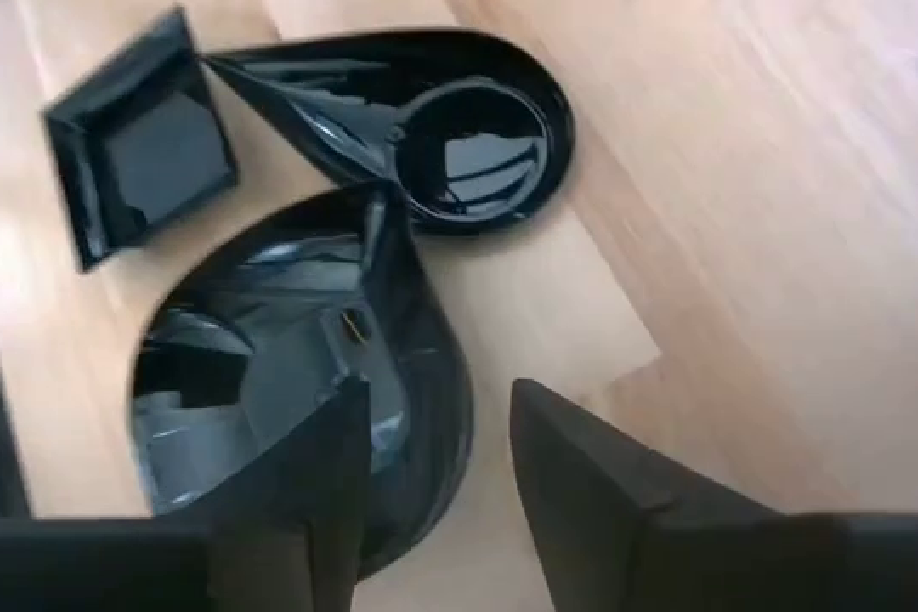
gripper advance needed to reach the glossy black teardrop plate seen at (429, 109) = 4.5 cm
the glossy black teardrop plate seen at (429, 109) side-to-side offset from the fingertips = 0.2 cm left
